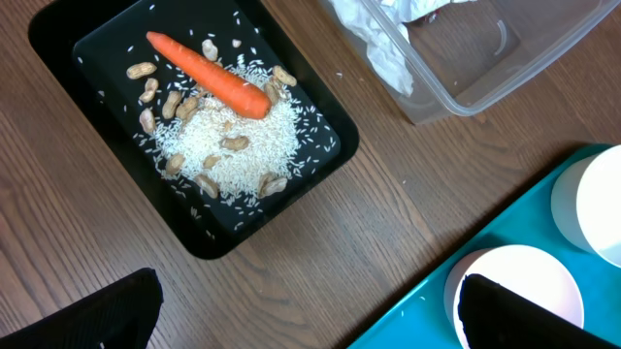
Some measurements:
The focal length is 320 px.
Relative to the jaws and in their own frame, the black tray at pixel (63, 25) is 234 millimetres left, 69 millimetres up and 255 millimetres forward.
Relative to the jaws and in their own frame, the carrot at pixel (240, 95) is 65 millimetres left, 11 millimetres up and 219 millimetres forward.
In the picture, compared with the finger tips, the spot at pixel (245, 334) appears lower.
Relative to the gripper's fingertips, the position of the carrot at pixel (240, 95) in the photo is higher.
